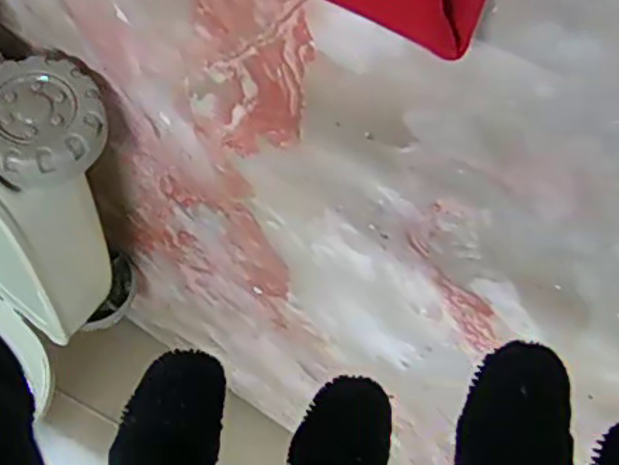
- Tell me if the spot at (150, 380) is farther away than the spot at (145, 266).
- no
- How far back from the lens is the spot at (114, 343) in centimetres?
- around 52.8 cm
- For the spot at (183, 256) and the spot at (541, 437), which is farther from the camera?
- the spot at (183, 256)
- I want to know how far the spot at (521, 273) is from the spot at (253, 54). (Unit: centimetres)
- around 10.4 cm
- is the camera less than 61 cm away from the spot at (253, 54)
- yes
